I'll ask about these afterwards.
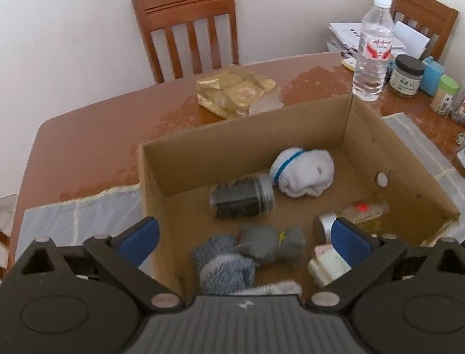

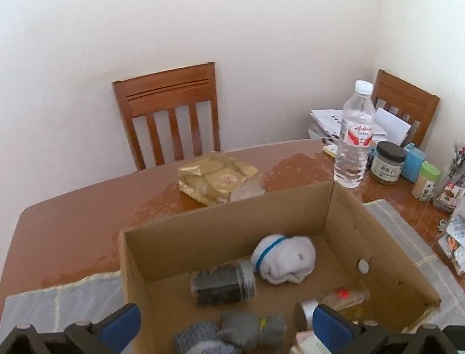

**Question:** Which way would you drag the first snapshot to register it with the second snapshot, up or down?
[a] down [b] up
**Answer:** [a] down

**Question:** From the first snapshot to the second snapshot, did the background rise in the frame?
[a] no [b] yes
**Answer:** [a] no

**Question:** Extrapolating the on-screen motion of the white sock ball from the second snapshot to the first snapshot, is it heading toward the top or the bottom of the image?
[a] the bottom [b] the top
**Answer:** [b] the top

